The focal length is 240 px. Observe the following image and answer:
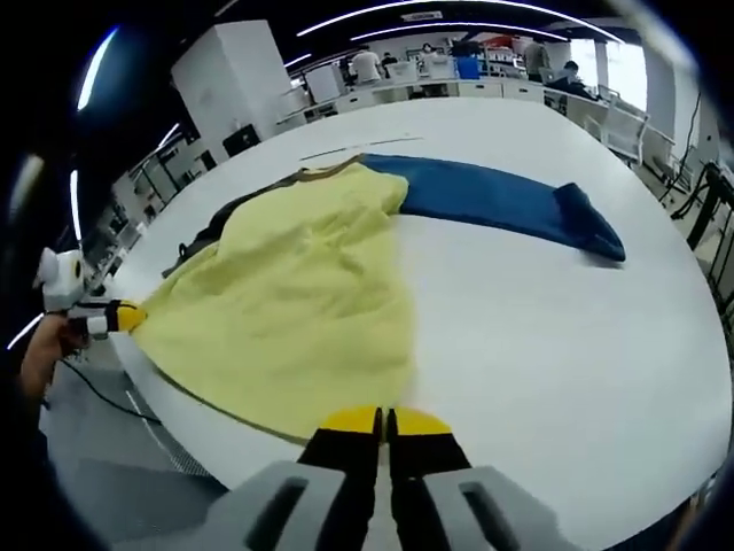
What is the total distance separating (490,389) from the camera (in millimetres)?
126

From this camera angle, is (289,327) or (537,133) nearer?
(289,327)

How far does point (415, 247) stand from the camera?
8.39 inches

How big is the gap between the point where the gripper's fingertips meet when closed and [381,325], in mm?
47

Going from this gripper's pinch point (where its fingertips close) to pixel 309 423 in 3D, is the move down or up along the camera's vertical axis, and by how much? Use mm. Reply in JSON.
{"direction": "down", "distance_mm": 22}

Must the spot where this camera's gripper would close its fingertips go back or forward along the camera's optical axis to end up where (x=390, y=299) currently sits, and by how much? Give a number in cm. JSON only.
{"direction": "forward", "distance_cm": 4.5}

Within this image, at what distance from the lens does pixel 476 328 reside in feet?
0.50

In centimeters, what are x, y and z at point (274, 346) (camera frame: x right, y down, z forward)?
(-7.8, 3.8, 16.4)

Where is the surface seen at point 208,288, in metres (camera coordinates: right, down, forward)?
(-0.189, -0.006, 0.217)

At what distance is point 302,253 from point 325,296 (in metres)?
0.07

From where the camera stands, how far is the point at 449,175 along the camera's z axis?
275 millimetres

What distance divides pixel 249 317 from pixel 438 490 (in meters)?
0.19

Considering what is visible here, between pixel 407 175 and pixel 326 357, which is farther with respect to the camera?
pixel 407 175

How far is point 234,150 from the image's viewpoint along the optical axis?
2.05 m

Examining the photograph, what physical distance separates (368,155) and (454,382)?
1.262 ft

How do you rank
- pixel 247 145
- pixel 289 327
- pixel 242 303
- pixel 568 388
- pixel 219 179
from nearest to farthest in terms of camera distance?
1. pixel 568 388
2. pixel 289 327
3. pixel 242 303
4. pixel 219 179
5. pixel 247 145

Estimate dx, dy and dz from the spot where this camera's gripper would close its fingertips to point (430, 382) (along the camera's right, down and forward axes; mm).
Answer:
(20, -1, 12)

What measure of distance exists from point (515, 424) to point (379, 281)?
13.5 cm

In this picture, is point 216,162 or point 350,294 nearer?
point 350,294

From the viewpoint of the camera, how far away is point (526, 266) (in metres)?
0.17

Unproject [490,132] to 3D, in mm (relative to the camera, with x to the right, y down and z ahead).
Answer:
(224, -328, 372)

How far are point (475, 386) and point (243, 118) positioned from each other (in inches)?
123.61

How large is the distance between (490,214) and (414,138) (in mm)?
301

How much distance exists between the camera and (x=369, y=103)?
1.76m

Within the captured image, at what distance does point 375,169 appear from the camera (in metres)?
0.33

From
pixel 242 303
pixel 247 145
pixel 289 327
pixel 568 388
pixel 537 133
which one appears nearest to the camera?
pixel 568 388

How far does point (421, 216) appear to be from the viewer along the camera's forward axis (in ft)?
0.79
